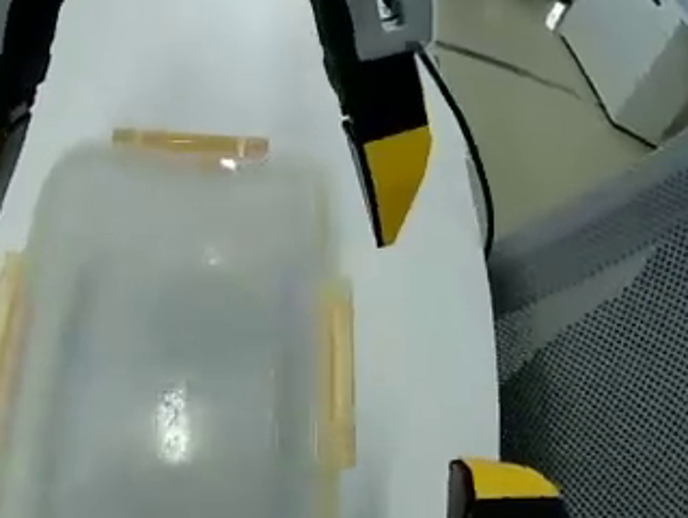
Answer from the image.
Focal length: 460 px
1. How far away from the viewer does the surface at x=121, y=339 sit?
~18.7 centimeters
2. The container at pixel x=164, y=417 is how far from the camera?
~17.7 centimeters
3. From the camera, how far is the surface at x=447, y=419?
~21.7 centimeters
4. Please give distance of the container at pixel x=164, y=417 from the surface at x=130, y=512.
~4.5 centimeters
